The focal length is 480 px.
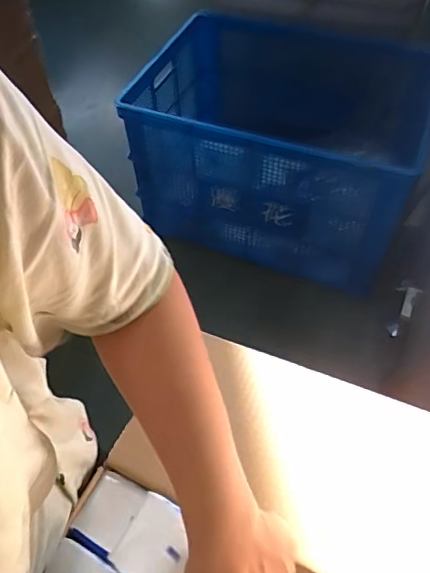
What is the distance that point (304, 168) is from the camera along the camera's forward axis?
1.496m

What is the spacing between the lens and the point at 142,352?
31.4 centimetres

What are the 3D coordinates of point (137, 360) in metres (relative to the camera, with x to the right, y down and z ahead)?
(-0.051, 0.048, 0.316)

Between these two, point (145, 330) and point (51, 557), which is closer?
point (145, 330)

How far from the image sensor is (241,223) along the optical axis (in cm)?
143.8

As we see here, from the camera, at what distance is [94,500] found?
0.471 m

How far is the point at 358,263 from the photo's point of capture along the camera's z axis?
1405mm

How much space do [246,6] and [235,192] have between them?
0.628 m

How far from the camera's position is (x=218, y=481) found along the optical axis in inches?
12.61

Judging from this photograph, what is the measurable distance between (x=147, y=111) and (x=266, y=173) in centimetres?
48.4

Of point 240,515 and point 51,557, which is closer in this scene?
point 240,515

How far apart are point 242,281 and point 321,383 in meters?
1.079

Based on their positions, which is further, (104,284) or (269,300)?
(269,300)

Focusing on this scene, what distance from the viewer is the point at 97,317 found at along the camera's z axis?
28.4cm

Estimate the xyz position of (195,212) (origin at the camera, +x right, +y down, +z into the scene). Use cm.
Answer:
(-6.1, -23.1, 148.5)

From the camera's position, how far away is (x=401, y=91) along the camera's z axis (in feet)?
4.484

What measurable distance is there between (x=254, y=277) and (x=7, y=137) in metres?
1.410

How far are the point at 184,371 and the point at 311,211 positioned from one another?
104.3 centimetres

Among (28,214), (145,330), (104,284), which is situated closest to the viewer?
(28,214)

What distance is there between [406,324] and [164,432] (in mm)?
1165

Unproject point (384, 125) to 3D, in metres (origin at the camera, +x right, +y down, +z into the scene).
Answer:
(0.504, -0.479, 1.437)

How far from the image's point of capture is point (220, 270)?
5.233ft

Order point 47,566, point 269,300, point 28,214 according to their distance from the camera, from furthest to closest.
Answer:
point 269,300, point 47,566, point 28,214
